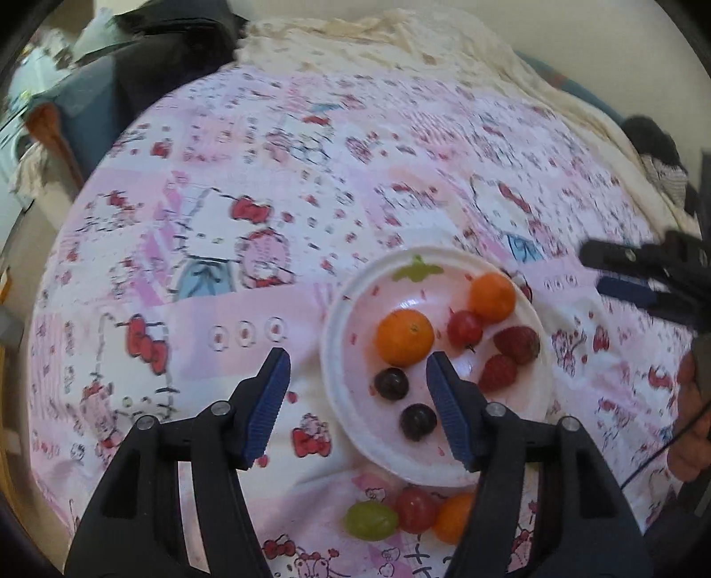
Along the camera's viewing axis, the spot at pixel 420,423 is 167 mm out.
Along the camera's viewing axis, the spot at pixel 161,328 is 162 mm out.
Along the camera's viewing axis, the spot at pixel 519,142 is 421 mm out.
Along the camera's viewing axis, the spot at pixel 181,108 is 265 mm out.
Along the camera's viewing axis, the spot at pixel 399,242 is 245 mm out.
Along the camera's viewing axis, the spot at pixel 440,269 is 241 mm out.
